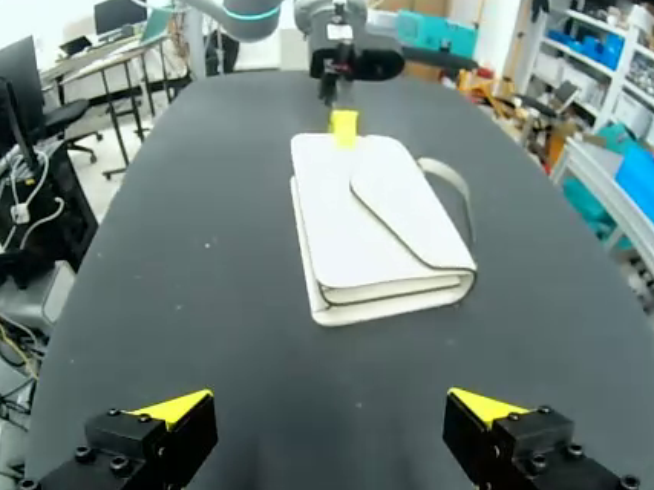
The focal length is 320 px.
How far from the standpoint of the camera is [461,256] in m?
0.24

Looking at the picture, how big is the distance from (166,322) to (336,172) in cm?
20.3

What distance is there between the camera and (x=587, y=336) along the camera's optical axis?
0.25m

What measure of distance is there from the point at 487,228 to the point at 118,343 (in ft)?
1.30

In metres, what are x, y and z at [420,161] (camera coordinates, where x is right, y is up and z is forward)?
(0.128, 0.117, 0.427)

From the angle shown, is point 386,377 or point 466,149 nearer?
point 386,377

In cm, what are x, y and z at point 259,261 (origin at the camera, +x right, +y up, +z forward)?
(-6.1, -1.4, 29.0)

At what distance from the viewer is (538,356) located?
235 mm

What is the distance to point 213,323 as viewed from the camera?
0.24 metres

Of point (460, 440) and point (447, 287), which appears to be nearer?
point (460, 440)

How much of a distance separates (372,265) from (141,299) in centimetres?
19.9

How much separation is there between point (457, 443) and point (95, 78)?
13.007 ft

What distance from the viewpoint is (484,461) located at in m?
0.07

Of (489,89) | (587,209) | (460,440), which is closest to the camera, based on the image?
(460,440)

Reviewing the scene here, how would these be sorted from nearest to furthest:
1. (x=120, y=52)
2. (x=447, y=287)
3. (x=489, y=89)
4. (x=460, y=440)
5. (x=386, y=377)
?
(x=460, y=440) < (x=386, y=377) < (x=447, y=287) < (x=120, y=52) < (x=489, y=89)

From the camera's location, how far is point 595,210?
150.9cm

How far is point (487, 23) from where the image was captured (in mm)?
2568

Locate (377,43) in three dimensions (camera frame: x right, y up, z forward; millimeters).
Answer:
(59, 243, 332)

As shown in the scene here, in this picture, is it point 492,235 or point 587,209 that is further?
point 587,209

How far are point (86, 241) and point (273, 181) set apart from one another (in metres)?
1.22

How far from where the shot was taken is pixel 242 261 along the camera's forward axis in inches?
11.37

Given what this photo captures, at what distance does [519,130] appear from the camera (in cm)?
256.1

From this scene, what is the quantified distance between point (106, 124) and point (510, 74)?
405.9 cm
